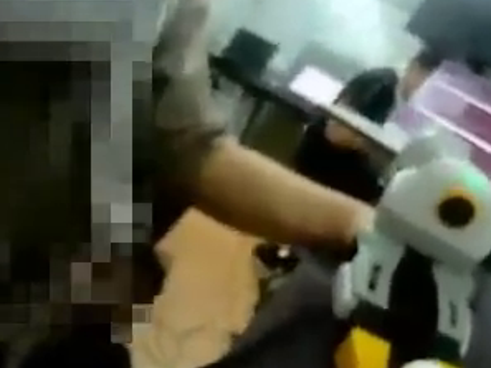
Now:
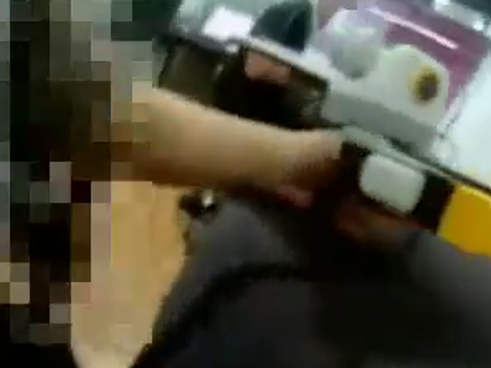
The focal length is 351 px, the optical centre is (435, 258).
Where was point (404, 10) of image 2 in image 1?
[479, 92]
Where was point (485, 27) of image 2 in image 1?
out of view
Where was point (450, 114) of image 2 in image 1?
out of view
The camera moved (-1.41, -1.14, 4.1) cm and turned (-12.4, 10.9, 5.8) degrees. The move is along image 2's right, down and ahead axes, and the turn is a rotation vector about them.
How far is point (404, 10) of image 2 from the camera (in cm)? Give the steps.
Same point in image 1: (479, 92)
Lens distortion: too large to triangulate
Estimated depth ≈ 62.9 cm
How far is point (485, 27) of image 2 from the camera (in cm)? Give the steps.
Same point in image 1: out of view, so can't triangulate
Estimated depth ≈ 194.8 cm
